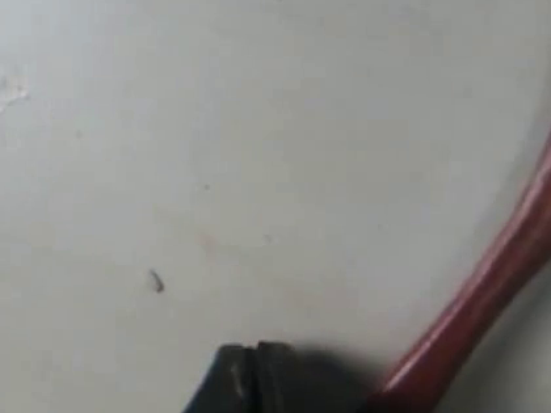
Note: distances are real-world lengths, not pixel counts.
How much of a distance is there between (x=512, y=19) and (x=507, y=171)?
0.026 metres

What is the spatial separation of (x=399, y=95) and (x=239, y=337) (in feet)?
0.183

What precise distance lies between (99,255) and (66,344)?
21mm

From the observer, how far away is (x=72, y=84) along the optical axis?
130mm

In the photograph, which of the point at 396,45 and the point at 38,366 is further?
the point at 38,366

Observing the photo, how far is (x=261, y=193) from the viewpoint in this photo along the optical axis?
12.5 centimetres

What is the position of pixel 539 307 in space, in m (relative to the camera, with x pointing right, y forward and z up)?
(0.047, 0.117, -0.018)

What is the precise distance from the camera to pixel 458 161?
117mm

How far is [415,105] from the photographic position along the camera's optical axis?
11.7cm

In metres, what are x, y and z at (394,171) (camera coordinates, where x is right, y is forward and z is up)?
(0.022, 0.119, 0.006)

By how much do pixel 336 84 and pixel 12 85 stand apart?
6.6cm

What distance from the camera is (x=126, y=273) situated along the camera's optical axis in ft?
0.432

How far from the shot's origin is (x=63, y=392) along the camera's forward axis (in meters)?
0.137

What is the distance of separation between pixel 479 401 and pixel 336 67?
6.7 centimetres

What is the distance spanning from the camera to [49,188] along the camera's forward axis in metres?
0.133

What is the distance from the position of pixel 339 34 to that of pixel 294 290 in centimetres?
4.9

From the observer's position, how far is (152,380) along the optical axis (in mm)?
133

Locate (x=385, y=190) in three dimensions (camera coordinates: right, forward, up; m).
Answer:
(0.020, 0.120, 0.003)

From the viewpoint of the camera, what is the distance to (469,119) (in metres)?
0.116
